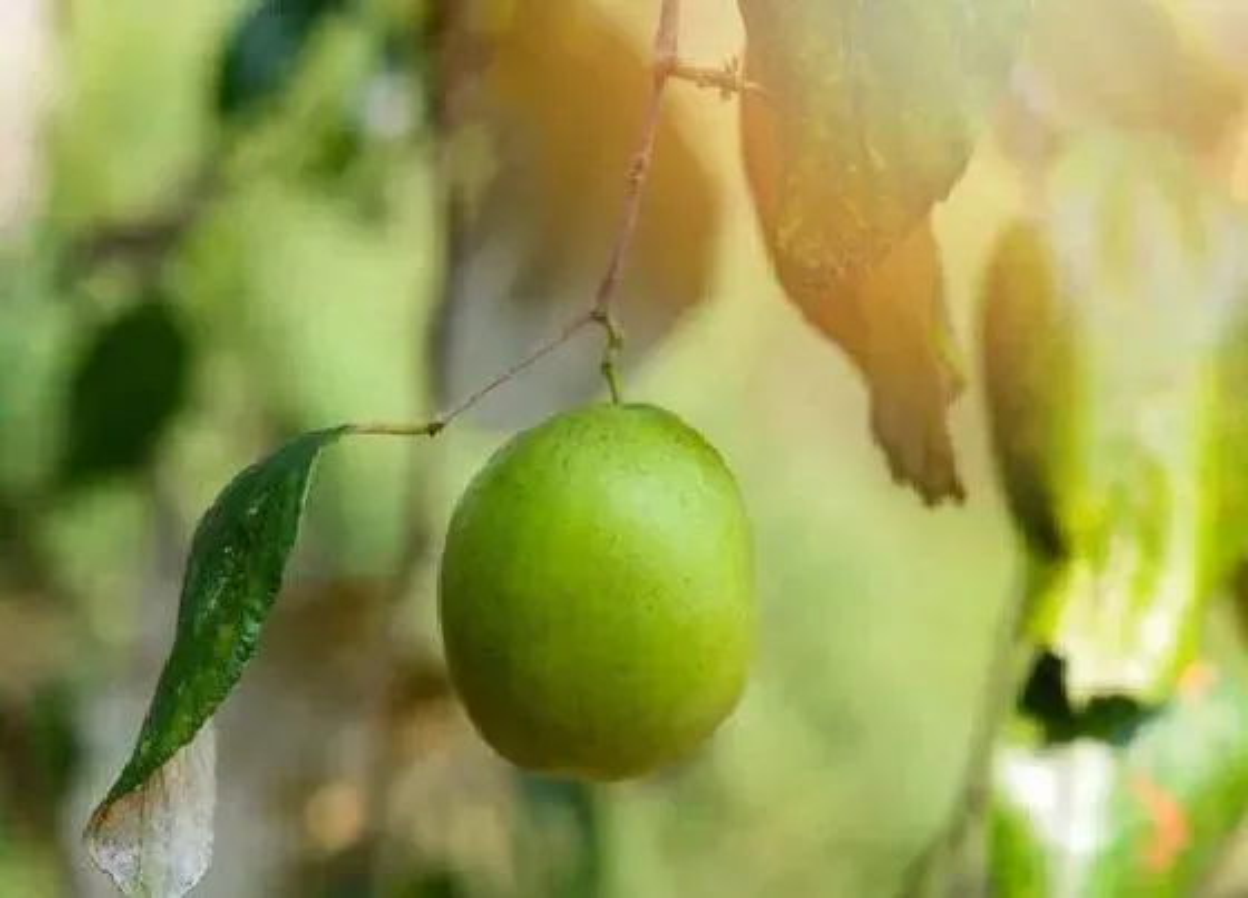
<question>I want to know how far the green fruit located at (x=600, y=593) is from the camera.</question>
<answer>The camera is separated from the green fruit located at (x=600, y=593) by 14.9 in.</answer>
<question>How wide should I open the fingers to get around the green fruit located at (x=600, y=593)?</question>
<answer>A grasp on the green fruit located at (x=600, y=593) requires a jaw opening of about 1.7 in.</answer>
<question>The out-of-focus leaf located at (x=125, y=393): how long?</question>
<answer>The longest side of the out-of-focus leaf located at (x=125, y=393) is approximately 1.7 in.</answer>
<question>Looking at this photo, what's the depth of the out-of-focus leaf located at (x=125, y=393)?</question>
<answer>The distance between the camera and the out-of-focus leaf located at (x=125, y=393) comes out to 24.2 in.</answer>
